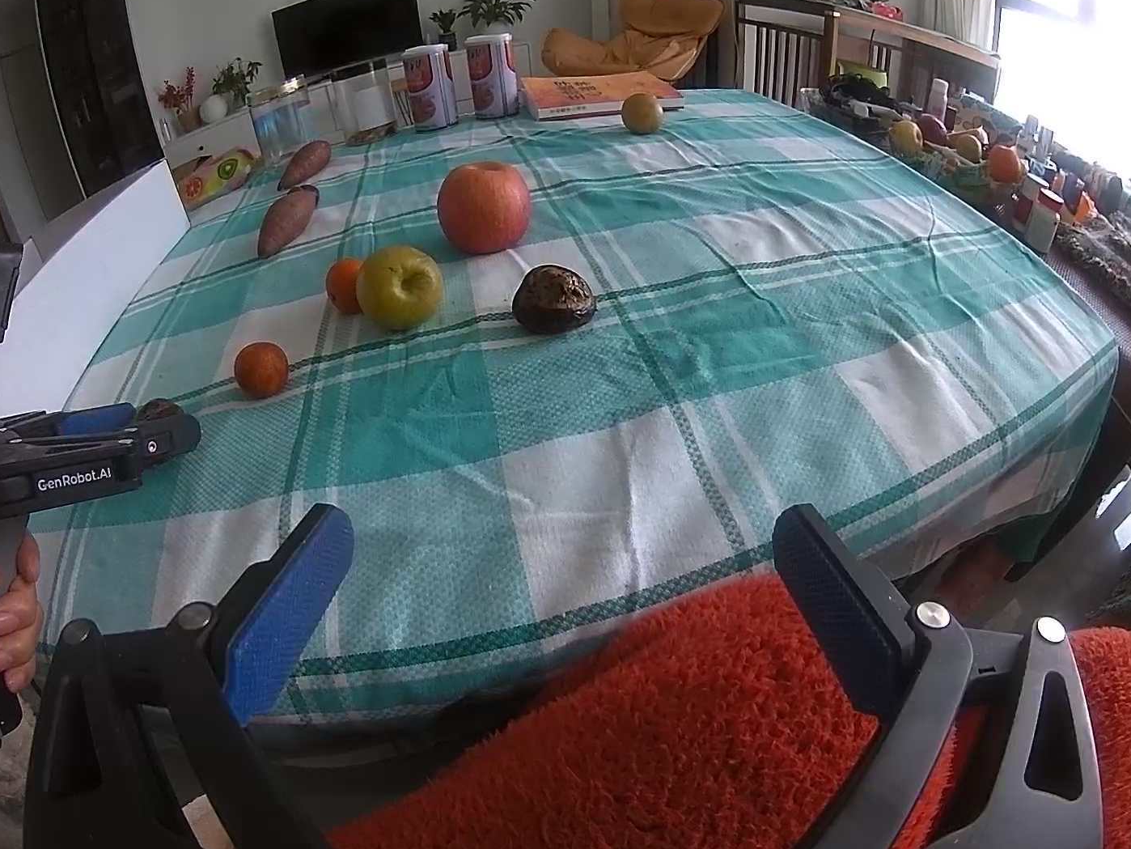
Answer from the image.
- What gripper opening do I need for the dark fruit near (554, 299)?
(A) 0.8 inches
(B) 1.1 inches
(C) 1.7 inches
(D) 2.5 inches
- C
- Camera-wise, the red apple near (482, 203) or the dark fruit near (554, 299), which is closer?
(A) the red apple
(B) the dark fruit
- B
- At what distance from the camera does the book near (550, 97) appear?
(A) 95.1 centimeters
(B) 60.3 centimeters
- B
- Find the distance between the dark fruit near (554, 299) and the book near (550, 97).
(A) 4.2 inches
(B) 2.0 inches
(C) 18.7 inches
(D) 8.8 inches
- C
